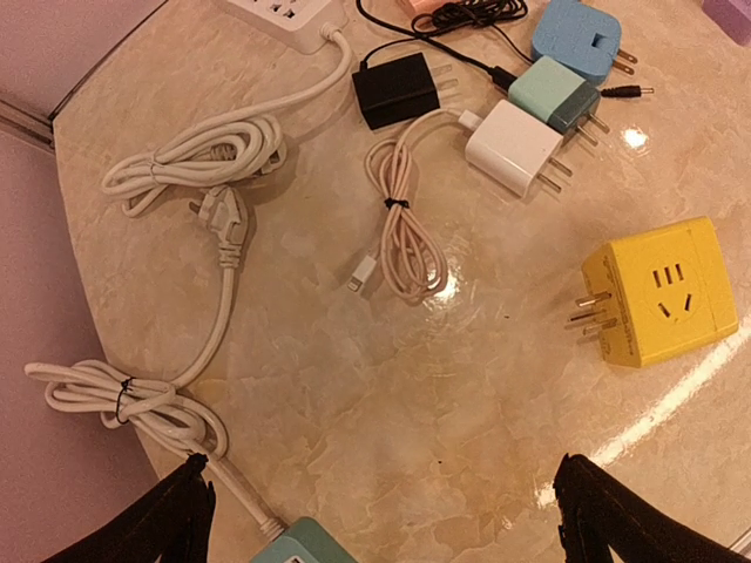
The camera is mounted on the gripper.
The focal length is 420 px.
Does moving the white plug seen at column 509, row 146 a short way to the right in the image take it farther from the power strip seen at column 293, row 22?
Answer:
yes
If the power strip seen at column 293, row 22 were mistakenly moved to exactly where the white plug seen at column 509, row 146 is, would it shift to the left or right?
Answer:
right
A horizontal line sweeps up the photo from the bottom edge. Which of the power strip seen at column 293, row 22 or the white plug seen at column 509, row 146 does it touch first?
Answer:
the white plug
